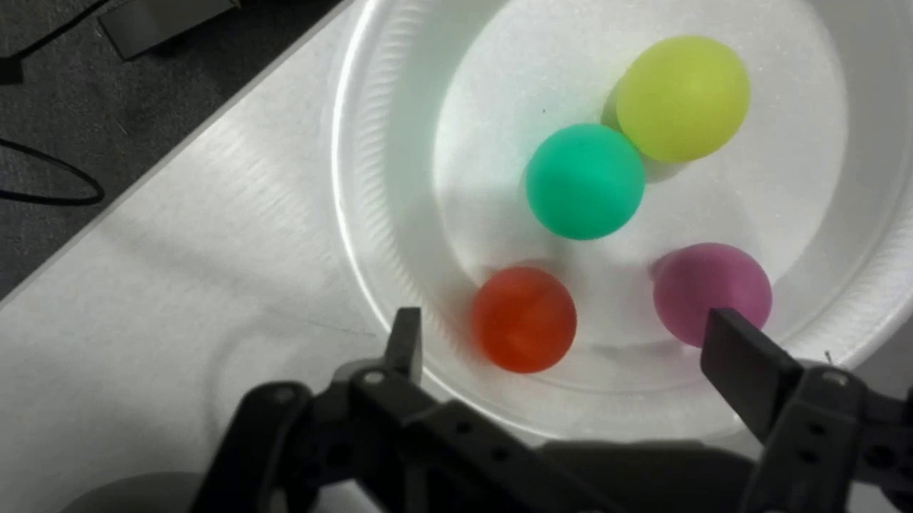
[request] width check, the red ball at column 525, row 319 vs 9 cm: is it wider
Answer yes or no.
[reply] no
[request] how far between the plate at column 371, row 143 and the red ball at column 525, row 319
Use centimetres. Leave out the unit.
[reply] 8.2
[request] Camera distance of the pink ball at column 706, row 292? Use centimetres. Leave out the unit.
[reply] 18.0
